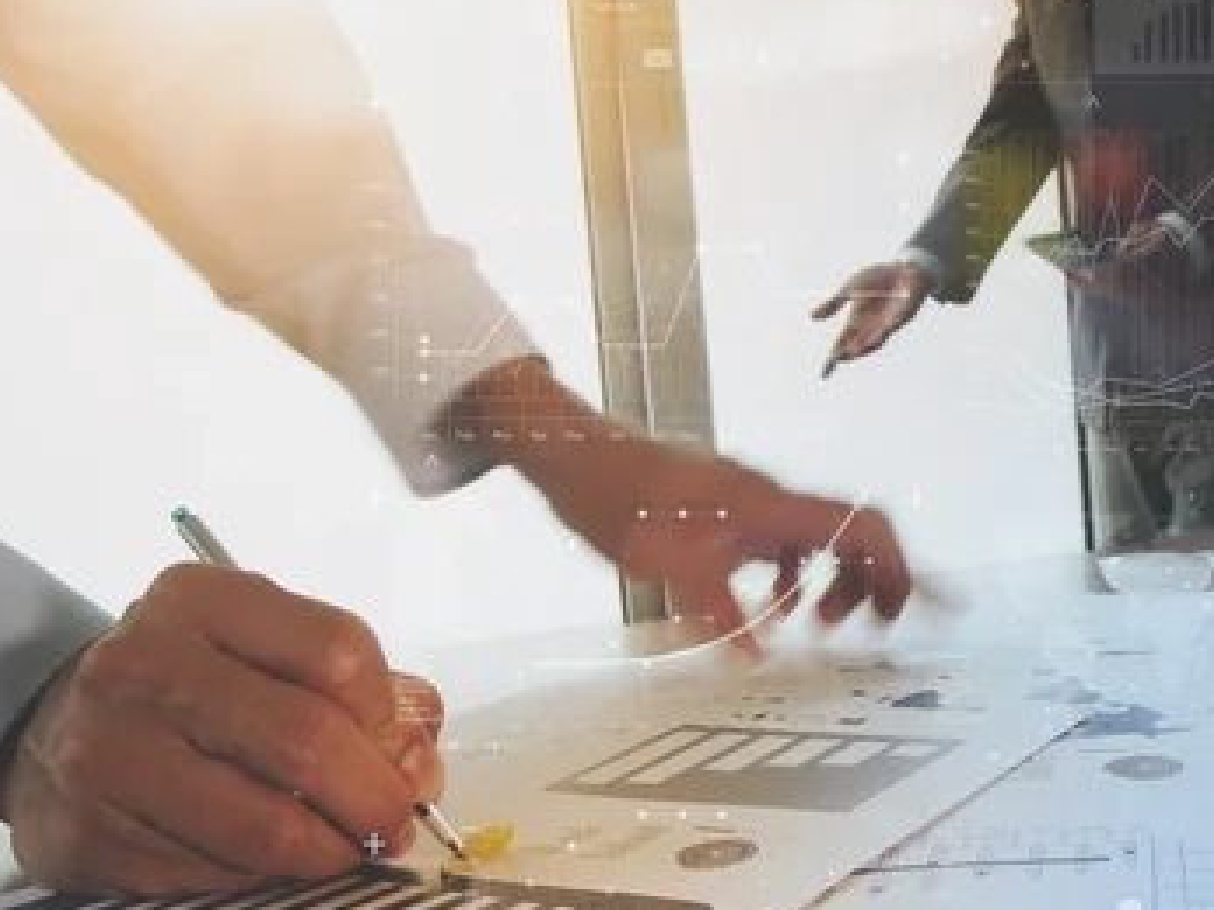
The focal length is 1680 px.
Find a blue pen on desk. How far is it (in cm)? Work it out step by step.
Pixel: (222, 558)
Endpoints: (176, 512), (467, 859)
Size in the image = √((467 − 176)² + (859 − 512)²) = 453 px
Actual size ≈ 13.2 cm
Distance from the camera = focal length × actual size / size in the image = 1680 × 13.2 / 453 = 49.0 cm
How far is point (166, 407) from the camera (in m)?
0.50
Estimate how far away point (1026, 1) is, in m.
0.58
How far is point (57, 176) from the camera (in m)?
0.50
